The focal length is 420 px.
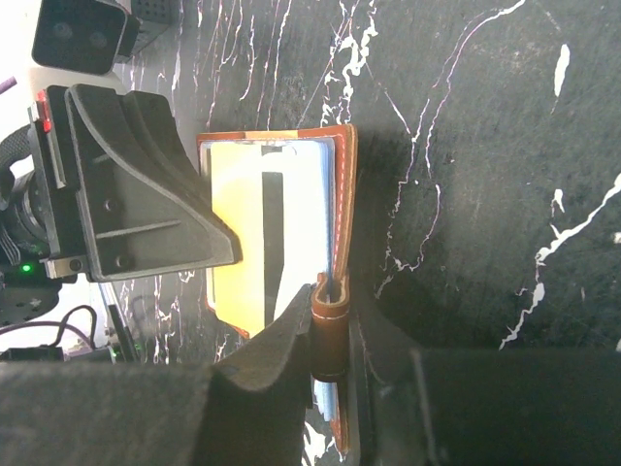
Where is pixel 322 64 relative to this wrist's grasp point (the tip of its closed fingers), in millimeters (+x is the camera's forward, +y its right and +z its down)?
(9, 3, -82)

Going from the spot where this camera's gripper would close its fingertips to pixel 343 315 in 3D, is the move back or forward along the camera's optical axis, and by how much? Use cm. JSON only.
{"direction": "back", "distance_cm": 3.7}

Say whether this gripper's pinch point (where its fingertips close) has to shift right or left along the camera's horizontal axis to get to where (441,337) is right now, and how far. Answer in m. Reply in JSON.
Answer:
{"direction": "right", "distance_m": 0.037}

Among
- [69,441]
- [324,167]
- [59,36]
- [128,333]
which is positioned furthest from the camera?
[128,333]

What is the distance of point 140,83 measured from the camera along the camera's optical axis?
381 millimetres

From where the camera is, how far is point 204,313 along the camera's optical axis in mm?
295

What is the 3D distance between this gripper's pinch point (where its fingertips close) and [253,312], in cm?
5.7

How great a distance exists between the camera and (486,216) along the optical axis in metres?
0.106

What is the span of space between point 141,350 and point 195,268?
0.343 m

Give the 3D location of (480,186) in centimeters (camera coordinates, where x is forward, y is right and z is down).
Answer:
(10.6, 4.4, -1.2)

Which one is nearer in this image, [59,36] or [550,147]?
[550,147]

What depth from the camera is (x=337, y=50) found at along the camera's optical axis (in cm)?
15.0

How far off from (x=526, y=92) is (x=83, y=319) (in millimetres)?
678

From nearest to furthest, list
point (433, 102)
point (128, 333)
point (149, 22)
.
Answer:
point (433, 102), point (149, 22), point (128, 333)

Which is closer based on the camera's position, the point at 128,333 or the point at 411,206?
the point at 411,206

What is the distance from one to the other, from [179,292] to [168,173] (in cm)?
15.1

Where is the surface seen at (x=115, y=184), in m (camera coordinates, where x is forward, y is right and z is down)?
(0.219, -0.098, -0.024)

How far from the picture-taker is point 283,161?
0.167 meters

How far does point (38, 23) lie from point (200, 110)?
0.087 metres

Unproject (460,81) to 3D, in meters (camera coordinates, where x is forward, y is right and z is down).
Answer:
(0.108, 0.040, -0.040)

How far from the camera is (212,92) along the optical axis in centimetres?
24.7

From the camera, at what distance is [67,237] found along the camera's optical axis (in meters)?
0.221

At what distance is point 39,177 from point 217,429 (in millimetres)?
236

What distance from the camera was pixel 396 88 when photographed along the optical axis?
0.420 feet

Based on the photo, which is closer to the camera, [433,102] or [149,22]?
[433,102]

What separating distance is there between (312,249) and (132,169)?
0.104 m

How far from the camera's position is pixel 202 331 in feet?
0.997
